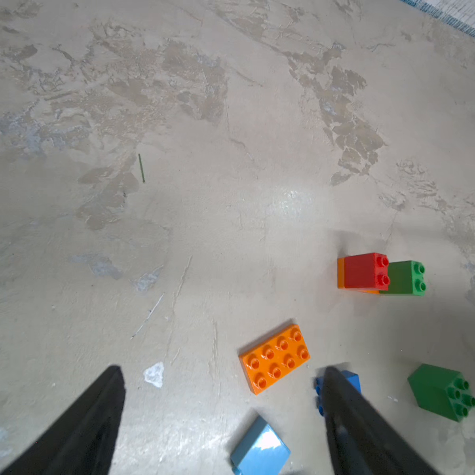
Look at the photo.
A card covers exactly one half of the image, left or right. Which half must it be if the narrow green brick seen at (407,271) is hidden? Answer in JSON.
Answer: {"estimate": "right"}
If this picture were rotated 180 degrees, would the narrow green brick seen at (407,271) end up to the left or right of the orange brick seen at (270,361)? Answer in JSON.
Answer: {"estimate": "left"}
